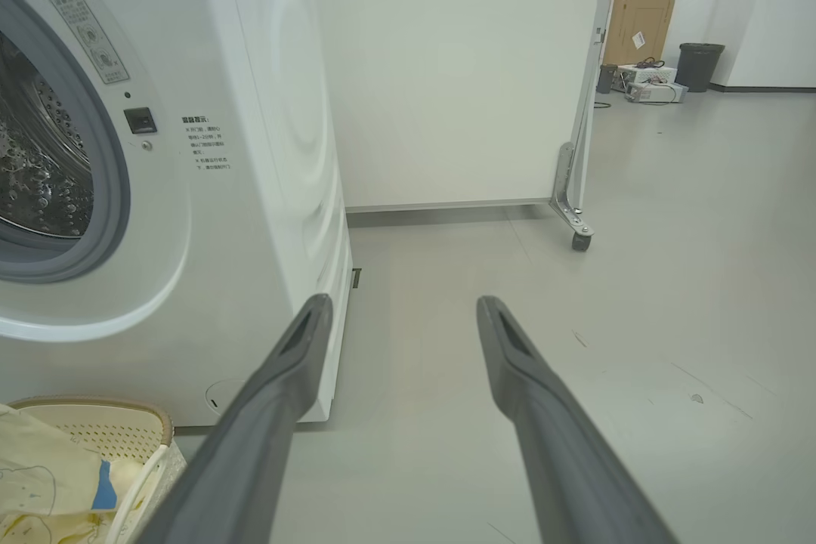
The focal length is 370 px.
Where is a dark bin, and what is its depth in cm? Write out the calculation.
Position in the image: (696, 64)
Edge pixels: (677, 64), (714, 69)
Span in pixels = sqrt((714 - 677)**2 + (69 - 64)**2) = 37 px
True span ~ 24.6 cm
Distance from the camera = focal length * true span / span in pixels = 370 * 24.6 / 37 = 246.0 cm
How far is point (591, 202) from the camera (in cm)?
115.2
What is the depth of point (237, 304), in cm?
40.4
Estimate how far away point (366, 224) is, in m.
1.09
